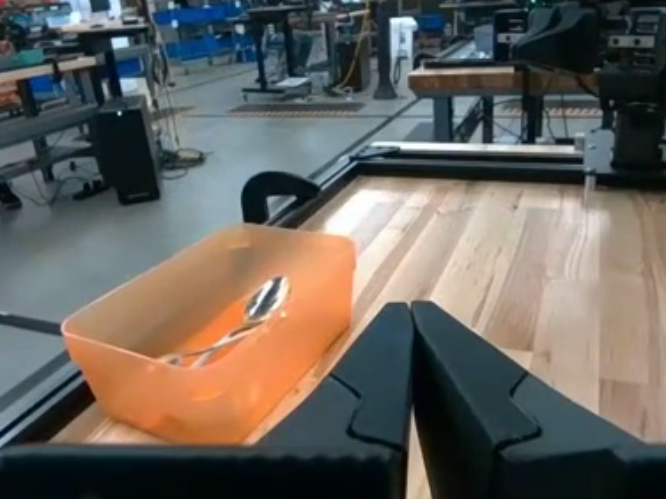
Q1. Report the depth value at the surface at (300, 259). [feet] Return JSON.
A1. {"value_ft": 1.6}

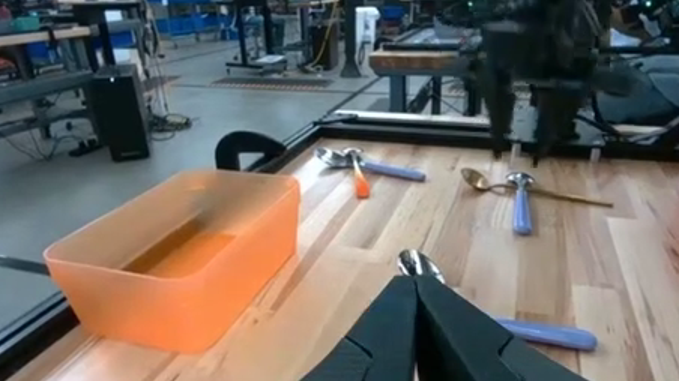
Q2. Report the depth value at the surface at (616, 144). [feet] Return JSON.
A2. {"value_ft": 2.1}

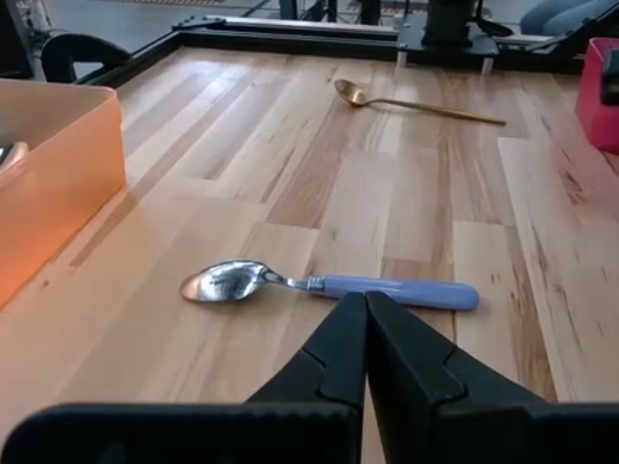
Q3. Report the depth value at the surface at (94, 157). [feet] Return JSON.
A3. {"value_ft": 1.0}

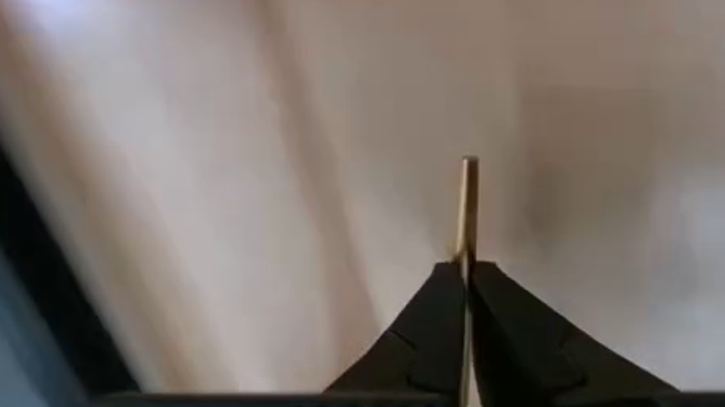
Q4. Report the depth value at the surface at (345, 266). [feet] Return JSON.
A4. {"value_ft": 0.4}

